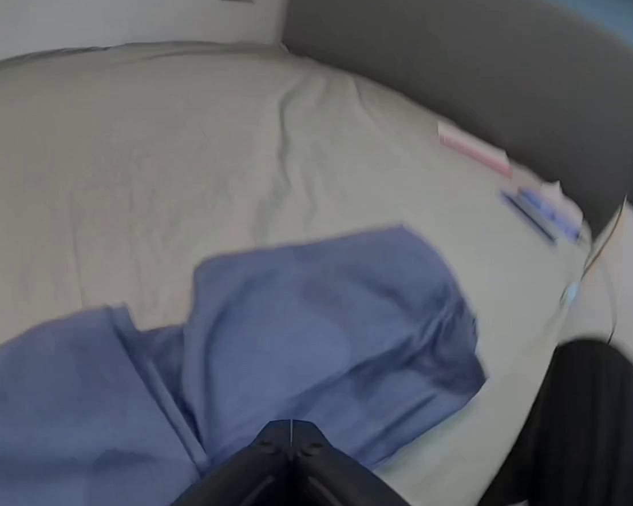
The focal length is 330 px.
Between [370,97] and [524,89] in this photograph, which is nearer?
[524,89]

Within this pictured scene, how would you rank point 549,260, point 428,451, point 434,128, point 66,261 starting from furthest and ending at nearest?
1. point 434,128
2. point 549,260
3. point 66,261
4. point 428,451

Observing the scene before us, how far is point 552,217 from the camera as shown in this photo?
578 mm

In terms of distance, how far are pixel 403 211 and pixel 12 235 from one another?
41.8 cm

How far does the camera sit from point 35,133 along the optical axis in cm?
31.6

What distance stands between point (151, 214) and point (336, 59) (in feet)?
3.91

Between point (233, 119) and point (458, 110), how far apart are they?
0.73 metres

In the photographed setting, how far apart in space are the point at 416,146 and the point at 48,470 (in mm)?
739

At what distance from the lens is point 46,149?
0.29 m

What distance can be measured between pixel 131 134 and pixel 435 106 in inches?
35.30

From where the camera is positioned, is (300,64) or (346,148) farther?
(300,64)

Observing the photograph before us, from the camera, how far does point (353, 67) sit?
1.12 m

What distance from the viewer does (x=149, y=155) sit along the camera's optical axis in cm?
33.0

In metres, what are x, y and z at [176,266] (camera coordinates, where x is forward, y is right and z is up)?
(0.225, -0.103, -0.008)

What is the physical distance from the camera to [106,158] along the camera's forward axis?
306mm

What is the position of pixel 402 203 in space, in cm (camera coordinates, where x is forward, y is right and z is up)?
(41.7, 11.3, 6.5)

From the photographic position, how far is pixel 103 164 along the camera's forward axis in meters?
0.30

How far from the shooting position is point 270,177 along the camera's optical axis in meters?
0.36

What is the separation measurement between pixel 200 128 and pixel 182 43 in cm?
98.2

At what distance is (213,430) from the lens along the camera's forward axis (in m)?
0.13

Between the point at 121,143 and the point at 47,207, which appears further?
the point at 121,143

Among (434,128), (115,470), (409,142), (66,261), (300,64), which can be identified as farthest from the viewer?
(300,64)

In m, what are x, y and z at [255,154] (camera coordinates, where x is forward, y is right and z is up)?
(0.395, -0.075, 0.126)
